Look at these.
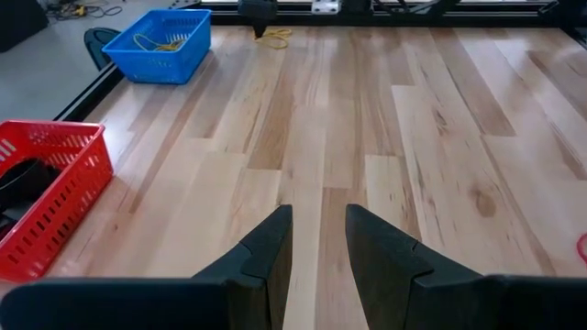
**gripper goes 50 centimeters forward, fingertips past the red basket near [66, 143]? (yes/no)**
Yes

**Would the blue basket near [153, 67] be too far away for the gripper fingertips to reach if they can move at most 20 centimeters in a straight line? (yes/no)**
Yes

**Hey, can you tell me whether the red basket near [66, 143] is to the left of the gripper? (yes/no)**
Yes

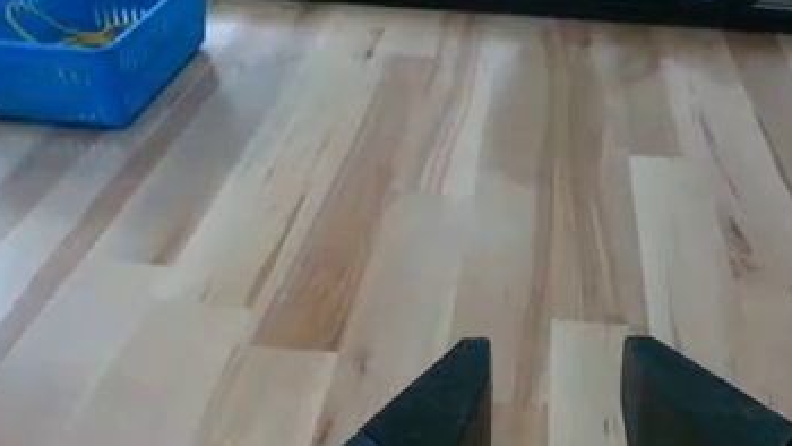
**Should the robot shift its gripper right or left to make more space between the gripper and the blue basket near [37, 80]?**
Right

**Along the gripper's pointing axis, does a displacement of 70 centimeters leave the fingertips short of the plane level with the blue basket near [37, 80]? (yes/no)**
No

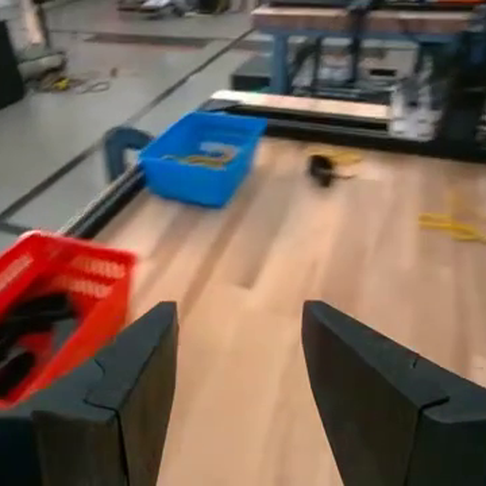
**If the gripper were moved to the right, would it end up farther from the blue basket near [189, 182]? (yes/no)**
Yes

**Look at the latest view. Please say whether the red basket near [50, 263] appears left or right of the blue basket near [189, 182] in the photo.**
Left

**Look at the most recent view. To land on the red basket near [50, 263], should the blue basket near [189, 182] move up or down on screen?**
Down

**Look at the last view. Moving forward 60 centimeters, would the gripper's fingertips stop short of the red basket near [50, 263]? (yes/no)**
No

